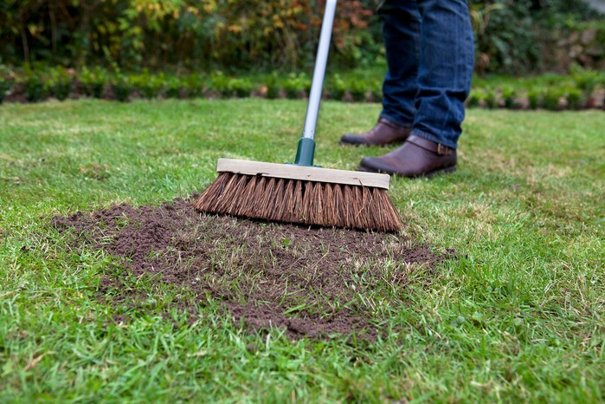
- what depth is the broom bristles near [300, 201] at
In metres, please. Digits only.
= 1.46
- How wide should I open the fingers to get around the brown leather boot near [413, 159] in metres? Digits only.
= 0.10
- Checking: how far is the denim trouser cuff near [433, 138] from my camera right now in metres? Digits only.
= 1.81
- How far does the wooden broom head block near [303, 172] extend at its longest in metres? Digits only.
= 0.34
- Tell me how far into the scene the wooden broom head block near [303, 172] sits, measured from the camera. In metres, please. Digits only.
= 1.48
